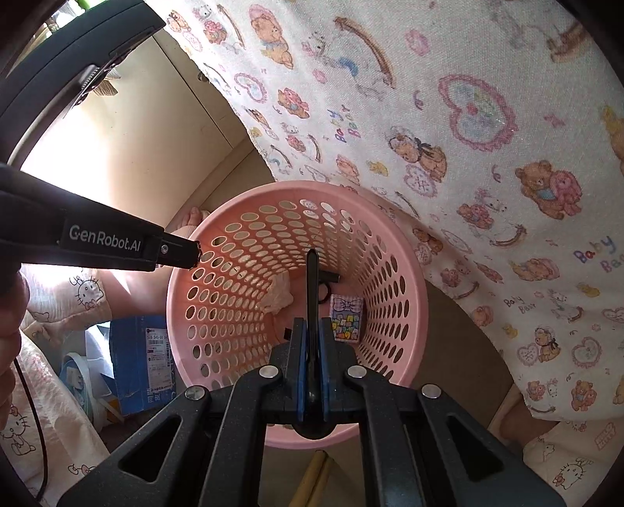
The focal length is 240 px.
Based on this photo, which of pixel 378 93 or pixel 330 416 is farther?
pixel 378 93

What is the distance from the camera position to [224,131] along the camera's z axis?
39.2 cm

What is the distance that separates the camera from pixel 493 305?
191 millimetres

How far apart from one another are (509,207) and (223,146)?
0.478 m

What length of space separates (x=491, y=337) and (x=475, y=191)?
7.51 inches

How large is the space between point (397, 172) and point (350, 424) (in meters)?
0.197

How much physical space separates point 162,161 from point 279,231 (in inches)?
10.32

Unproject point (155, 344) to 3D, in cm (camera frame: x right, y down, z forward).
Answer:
(-30.7, 16.0, 37.9)

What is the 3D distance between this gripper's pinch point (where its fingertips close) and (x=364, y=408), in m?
0.070

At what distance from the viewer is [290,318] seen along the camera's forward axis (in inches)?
15.82

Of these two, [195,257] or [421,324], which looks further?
[421,324]

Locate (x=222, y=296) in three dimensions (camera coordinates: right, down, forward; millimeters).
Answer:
(-114, 43, 289)

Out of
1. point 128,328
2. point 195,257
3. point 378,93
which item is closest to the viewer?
point 378,93

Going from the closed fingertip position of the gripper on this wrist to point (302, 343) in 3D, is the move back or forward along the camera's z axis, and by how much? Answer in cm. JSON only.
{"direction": "back", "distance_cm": 2.8}

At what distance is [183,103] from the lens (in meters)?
0.281

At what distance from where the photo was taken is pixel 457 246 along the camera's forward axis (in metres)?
0.181

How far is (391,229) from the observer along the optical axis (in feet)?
0.625

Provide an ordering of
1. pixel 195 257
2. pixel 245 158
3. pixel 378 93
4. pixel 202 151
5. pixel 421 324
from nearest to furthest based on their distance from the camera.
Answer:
pixel 378 93 → pixel 195 257 → pixel 421 324 → pixel 202 151 → pixel 245 158

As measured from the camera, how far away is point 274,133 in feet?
0.699

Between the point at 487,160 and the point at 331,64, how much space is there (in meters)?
0.087

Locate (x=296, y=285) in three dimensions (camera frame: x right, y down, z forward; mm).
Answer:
(-25, 39, 413)

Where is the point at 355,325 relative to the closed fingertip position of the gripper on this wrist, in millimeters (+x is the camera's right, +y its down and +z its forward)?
(67, 61, 232)

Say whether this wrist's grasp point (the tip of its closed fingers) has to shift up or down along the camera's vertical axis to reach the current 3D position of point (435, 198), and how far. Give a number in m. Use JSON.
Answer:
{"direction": "up", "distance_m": 0.079}

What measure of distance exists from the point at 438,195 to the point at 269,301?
0.313 meters

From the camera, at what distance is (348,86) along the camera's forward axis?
9.8 centimetres

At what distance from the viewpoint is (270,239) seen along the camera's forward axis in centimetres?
29.8

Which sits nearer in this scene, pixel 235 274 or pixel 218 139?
pixel 235 274
